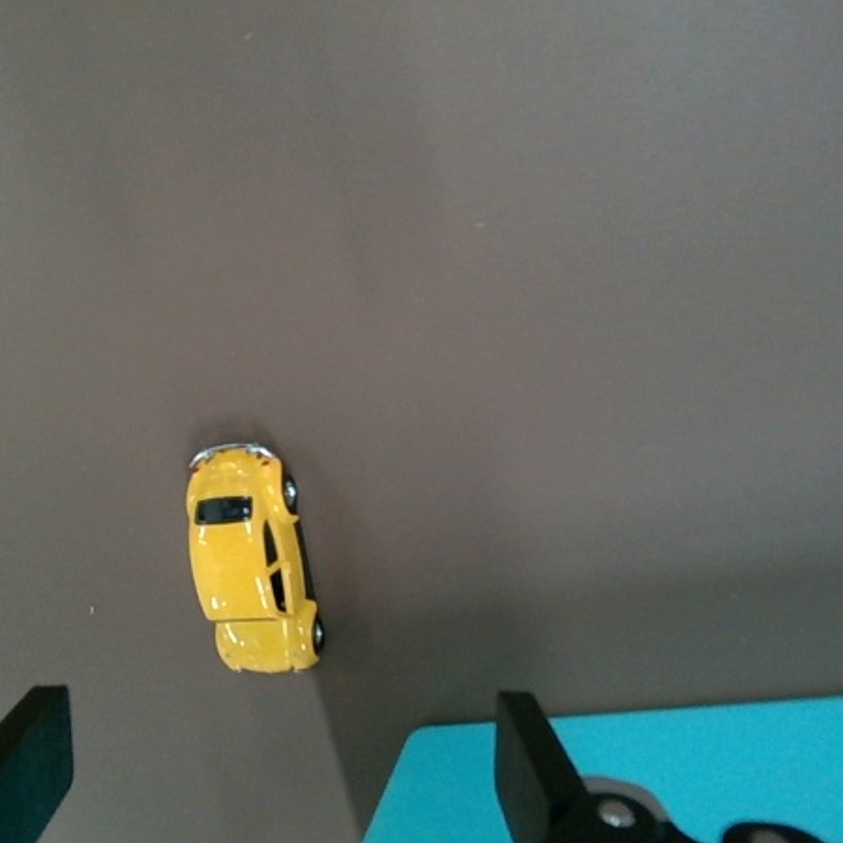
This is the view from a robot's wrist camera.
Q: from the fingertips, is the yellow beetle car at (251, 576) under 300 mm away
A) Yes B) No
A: A
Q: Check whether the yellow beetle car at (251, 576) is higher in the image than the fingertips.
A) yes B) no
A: A
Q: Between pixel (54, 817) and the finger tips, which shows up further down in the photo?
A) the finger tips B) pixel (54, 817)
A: B
